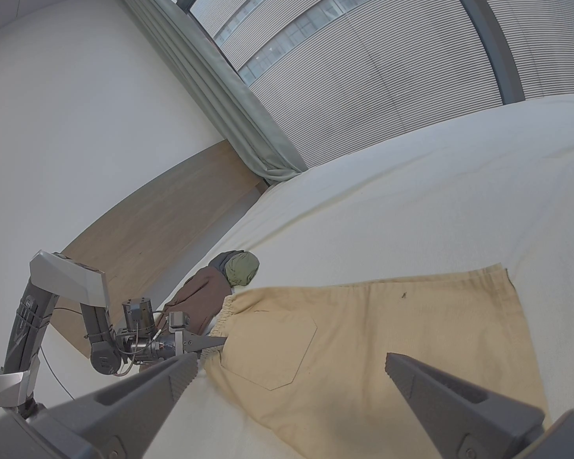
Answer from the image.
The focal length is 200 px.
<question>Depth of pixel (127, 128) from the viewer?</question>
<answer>91.9 cm</answer>
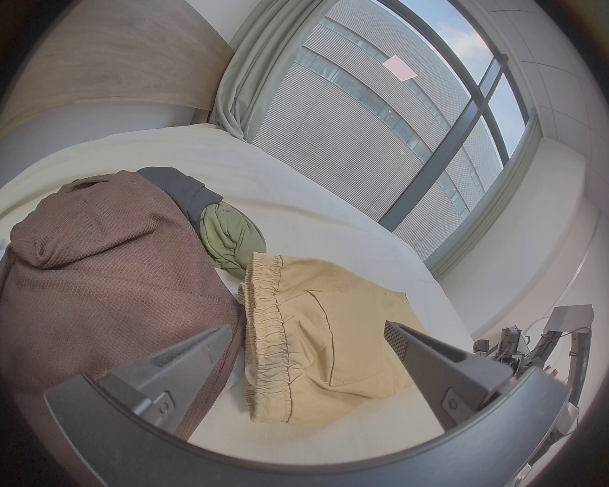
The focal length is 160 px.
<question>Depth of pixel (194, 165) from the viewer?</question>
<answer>34.2 cm</answer>
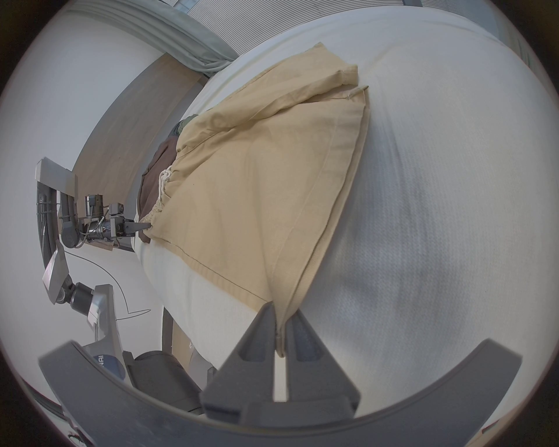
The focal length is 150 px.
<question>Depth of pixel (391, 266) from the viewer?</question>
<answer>7.8 cm</answer>
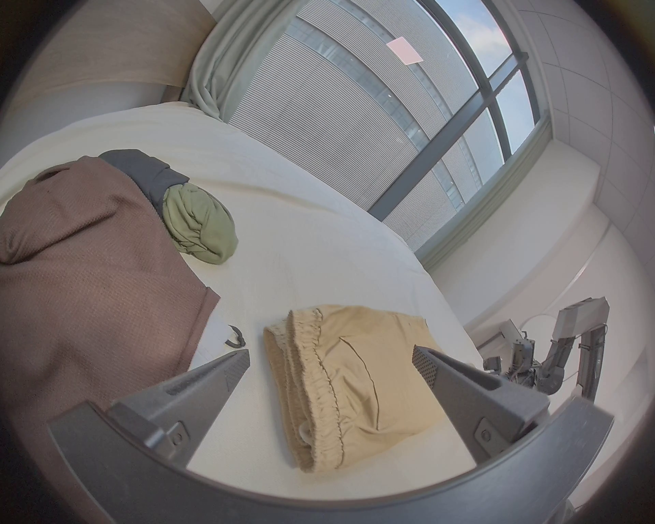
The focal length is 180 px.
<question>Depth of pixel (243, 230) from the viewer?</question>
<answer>28.0 cm</answer>
